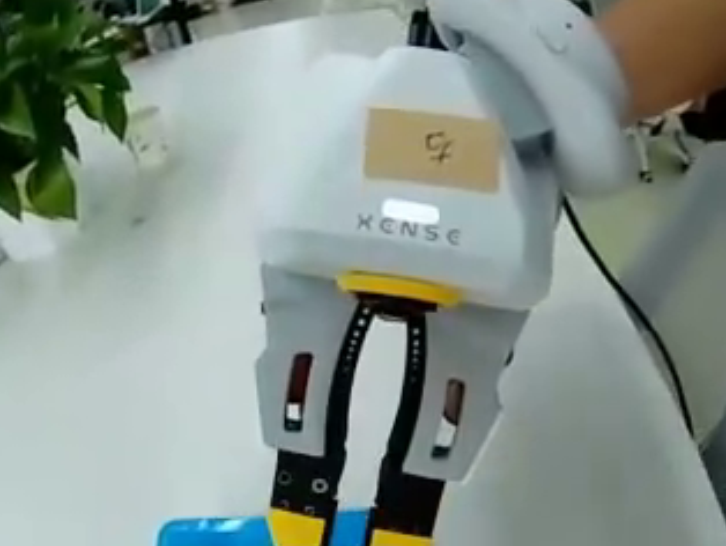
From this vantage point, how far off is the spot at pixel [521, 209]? ~9.1 cm
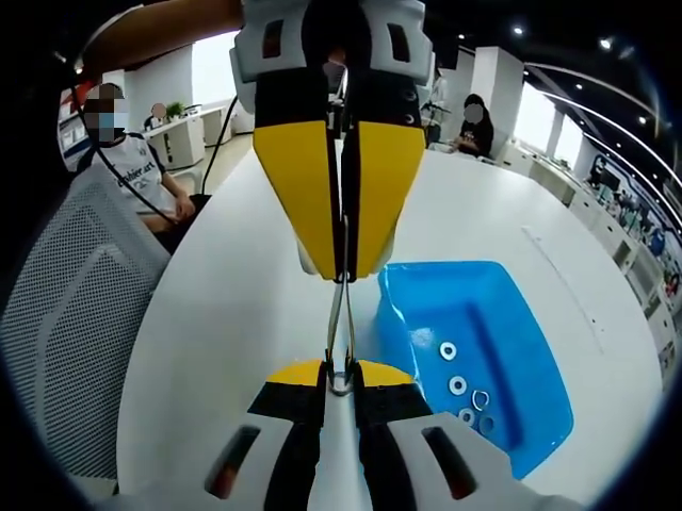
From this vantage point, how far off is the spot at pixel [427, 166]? ~50.8 cm
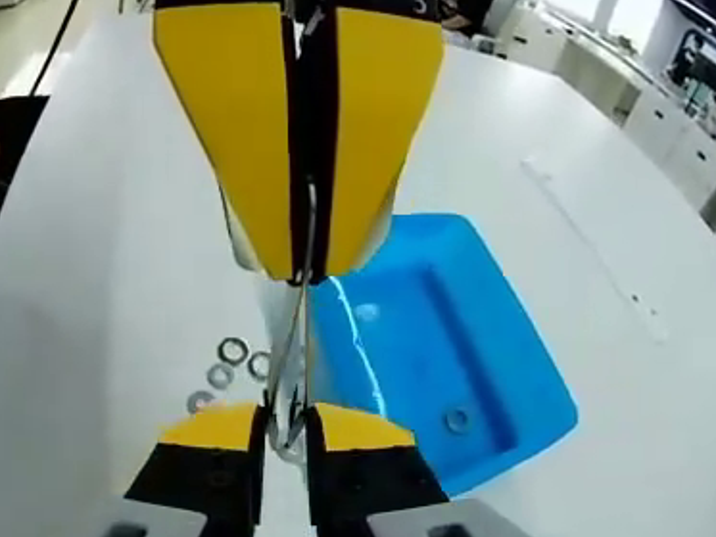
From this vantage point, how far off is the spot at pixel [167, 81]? ~39.8 cm
